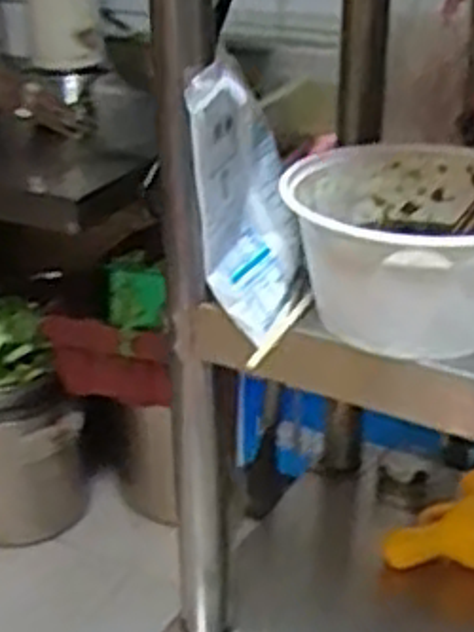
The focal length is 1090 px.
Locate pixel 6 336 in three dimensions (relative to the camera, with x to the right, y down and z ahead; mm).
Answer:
(-415, 37, 1939)

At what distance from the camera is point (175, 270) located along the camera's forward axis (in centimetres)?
70.6

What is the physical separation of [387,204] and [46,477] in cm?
140.5

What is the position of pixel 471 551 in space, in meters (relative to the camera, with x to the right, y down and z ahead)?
(0.187, 0.188, 0.892)

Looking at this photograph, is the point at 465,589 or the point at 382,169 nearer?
the point at 382,169

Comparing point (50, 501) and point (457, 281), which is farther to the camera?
point (50, 501)

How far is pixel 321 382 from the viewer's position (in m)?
0.671

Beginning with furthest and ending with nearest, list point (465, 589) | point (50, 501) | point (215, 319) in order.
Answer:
point (50, 501), point (465, 589), point (215, 319)

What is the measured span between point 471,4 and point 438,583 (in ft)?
1.520

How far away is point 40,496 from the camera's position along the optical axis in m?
2.007

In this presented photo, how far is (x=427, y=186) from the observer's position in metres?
0.724

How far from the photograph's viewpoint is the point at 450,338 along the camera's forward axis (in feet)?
2.099

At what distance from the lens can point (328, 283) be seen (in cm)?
66.8

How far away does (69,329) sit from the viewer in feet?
6.197

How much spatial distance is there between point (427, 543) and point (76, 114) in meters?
1.292

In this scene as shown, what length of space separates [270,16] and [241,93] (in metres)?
1.361

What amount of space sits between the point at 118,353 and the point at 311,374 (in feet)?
3.890

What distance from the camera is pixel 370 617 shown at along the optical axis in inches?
34.38

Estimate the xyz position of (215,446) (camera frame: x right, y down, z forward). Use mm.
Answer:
(-16, 93, 775)

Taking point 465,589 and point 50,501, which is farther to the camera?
point 50,501

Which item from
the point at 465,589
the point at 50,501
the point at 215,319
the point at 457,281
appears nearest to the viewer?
the point at 457,281

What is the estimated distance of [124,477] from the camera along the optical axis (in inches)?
80.90

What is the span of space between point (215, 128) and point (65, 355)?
4.312 feet
